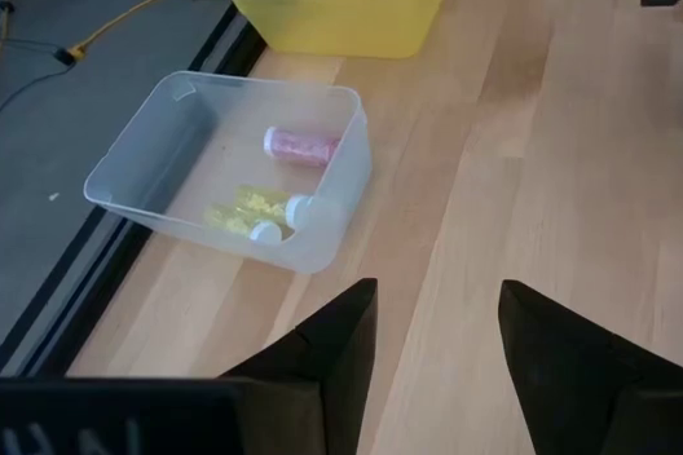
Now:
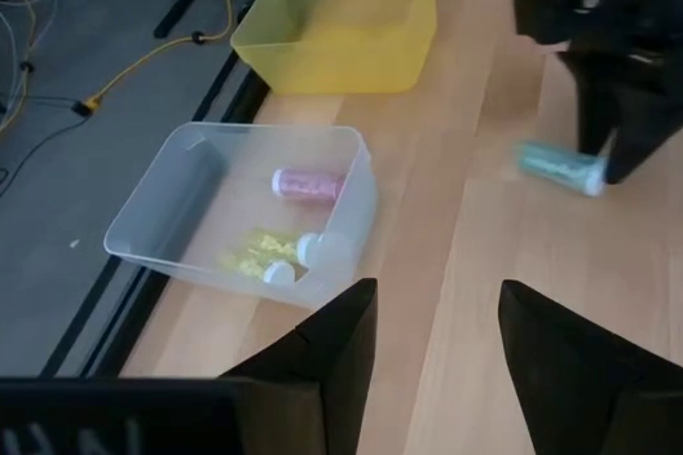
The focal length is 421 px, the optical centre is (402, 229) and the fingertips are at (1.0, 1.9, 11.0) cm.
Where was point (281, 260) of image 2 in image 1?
[268, 220]
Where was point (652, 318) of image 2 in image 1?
[637, 304]
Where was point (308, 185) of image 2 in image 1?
[301, 146]
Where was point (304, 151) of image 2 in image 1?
[299, 111]
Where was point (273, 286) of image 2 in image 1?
[259, 245]
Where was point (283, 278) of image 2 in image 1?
[270, 238]
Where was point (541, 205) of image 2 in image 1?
[535, 184]
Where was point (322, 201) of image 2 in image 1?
[314, 163]
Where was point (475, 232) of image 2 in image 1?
[468, 207]
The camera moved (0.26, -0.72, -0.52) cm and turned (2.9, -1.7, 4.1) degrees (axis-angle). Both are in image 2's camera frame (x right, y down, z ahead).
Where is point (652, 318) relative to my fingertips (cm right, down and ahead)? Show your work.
In image 1: (637, 304)
Lens distortion: small
With the camera's turn undone = (637, 304) rotated by (-2.9, 1.7, -4.1) degrees = (662, 310)
Shift in x = 662 - 652 = 10 px
Pixels from centre = 662 - 402 = 260 px
Depth = (focal length * move right - pixels from centre * move ahead) / shift = (421 * 0.26 - 260 * (-0.52)) / 10 = (109.46 - (-135.2)) / 10 = 244.66 / 10 = 24.5 cm
Right of the camera ~ 14.8 cm
Down from the camera ~ 5.2 cm
From the fingertips = (right, down, depth) - fingertips = (14.8, 5.2, 24.5) - (1.0, 1.9, 11.0) = (13.8, 3.3, 13.5) cm
Would closing now pinch that exact spot? no
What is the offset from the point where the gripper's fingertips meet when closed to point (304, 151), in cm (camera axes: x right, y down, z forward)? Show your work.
In image 1: (299, 111)
Lens distortion: small
With the camera's turn undone = (299, 111) rotated by (-2.9, 1.7, -4.1) degrees = (306, 141)
Shift in y = 141 - 151 = -10 px
Pixels from centre = 141 - 229 = -88 px
Depth = (focal length * move down - pixels from centre * move ahead) / shift = (421 * (-0.72) - (-88) * (-0.52)) / (-10) = (-303.12 - 45.76) / (-10) = -348.88 / (-10) = 34.9 cm
Right of the camera = (x - centre x) * depth / focal length = (304 - 402) * 34.9 / 421 = -8.1 cm
Down from the camera = (y - centre y) * depth / focal length = (151 - 229) * 34.9 / 421 = -6.5 cm
From the fingertips = (right, down, depth) - fingertips = (-8.1, -6.5, 34.9) - (1.0, 1.9, 11.0) = (-9.1, -8.4, 23.9) cm
Would closing now pinch that exact spot? no
